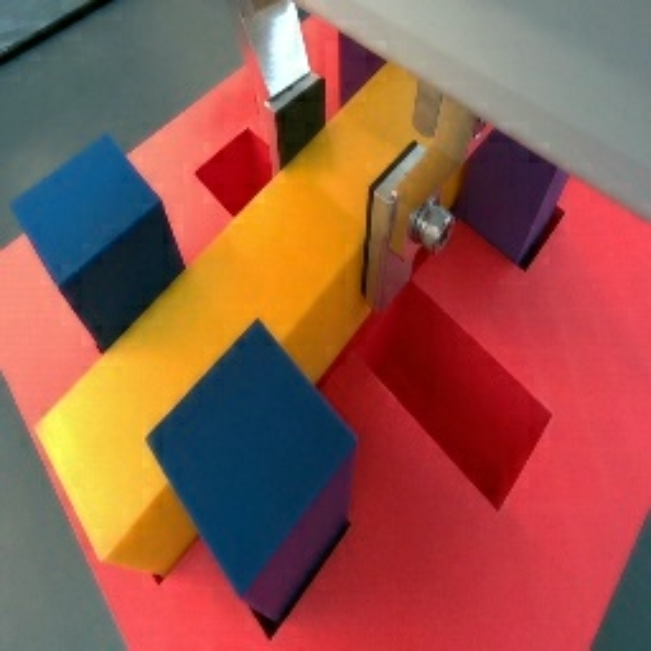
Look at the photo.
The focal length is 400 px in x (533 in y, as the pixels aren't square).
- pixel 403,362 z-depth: 19.0 cm
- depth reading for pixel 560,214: 17.3 cm
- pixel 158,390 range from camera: 10.5 cm
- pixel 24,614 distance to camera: 16.3 cm
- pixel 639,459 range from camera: 12.7 cm
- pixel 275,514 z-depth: 7.2 cm
